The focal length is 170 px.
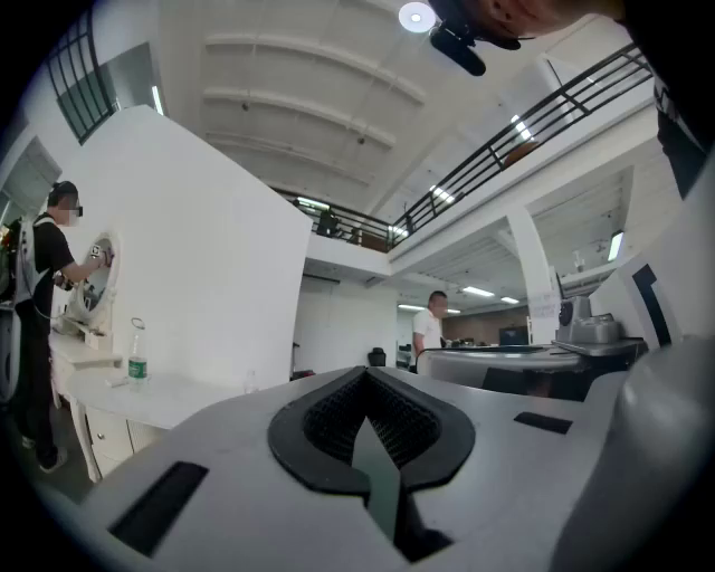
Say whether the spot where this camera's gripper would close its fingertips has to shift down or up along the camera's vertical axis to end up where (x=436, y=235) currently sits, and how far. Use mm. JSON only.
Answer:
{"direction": "up", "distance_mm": 763}

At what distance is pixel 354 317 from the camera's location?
3.989 metres

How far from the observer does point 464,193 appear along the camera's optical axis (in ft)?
7.072

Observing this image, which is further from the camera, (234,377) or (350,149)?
(350,149)

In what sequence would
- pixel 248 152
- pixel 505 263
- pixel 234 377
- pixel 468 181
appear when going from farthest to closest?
pixel 248 152, pixel 505 263, pixel 468 181, pixel 234 377

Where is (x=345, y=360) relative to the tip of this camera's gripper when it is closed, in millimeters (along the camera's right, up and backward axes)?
(-376, -1680, -3540)

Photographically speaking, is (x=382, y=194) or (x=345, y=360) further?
(x=382, y=194)

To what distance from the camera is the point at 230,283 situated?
0.904 m

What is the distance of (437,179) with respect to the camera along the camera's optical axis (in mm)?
4323

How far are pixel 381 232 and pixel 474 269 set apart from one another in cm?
219.9

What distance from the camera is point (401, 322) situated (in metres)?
5.284

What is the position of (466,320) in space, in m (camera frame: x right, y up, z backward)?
(4.296, -1.464, -6.223)

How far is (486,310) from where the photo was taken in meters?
5.613

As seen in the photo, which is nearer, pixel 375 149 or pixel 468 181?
pixel 468 181

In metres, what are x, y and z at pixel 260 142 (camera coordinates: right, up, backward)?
(-2.704, 3.816, -3.307)

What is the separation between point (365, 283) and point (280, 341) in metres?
3.445

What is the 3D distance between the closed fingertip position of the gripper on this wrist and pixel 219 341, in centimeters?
113.3

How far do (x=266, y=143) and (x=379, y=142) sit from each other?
3.017 m

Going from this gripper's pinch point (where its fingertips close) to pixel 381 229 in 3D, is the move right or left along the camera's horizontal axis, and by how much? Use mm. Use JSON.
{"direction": "right", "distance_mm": 431}

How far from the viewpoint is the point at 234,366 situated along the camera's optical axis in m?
0.801

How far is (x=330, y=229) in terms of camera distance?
3.438m

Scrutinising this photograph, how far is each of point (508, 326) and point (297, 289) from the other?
7.109 m

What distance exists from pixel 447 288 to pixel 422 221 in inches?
71.22

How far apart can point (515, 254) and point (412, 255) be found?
1.668 metres

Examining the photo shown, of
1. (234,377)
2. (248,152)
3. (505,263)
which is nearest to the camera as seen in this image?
(234,377)

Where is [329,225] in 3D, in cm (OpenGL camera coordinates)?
(-70.2, 127.4, -345.3)

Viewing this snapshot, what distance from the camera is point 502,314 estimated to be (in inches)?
204.76
